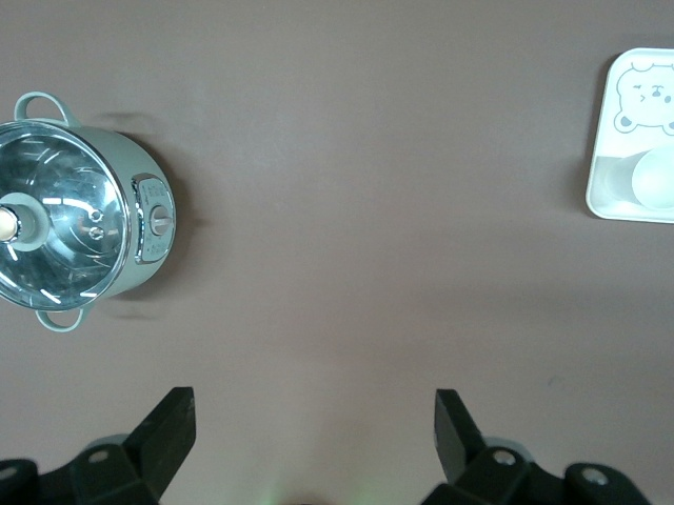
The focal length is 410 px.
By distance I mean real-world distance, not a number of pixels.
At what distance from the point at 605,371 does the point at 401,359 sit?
1.002 ft

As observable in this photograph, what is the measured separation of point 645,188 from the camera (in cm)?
49.0

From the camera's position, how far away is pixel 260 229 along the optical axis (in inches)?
24.65

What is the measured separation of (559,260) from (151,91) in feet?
2.14

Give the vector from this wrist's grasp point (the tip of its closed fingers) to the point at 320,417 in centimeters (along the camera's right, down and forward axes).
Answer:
(-2.2, 20.2, 50.7)

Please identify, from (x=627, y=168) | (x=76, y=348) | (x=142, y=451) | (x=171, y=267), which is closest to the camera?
(x=142, y=451)

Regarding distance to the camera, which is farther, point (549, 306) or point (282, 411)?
point (282, 411)

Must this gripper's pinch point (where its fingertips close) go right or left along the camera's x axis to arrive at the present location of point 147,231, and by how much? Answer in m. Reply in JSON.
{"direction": "left", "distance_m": 0.241}

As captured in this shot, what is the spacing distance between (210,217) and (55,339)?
35.9cm

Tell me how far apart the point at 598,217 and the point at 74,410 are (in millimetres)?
912

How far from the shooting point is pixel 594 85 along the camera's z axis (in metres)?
0.55

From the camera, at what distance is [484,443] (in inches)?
4.68

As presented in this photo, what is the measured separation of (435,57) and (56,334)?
75.3 centimetres

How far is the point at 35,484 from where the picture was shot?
0.10m

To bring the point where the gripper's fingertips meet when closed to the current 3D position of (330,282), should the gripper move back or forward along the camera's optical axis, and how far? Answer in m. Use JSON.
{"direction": "forward", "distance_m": 0.465}

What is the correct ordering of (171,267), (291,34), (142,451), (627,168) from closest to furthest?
1. (142,451)
2. (627,168)
3. (291,34)
4. (171,267)

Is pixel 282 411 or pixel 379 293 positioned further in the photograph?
pixel 282 411

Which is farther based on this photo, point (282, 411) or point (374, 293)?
point (282, 411)

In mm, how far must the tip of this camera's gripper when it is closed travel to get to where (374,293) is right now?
466

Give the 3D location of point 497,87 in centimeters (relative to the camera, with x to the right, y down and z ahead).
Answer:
(21.6, -23.3, 55.7)

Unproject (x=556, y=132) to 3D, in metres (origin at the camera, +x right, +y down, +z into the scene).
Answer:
(0.299, -0.173, 0.560)

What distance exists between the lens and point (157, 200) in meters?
0.55

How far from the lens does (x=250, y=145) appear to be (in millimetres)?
605

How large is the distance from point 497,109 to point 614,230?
0.24 meters

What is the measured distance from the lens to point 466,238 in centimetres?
59.7

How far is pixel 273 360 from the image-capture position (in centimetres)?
66.2

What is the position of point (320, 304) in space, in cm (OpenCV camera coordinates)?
(-3.1, 7.4, 63.7)
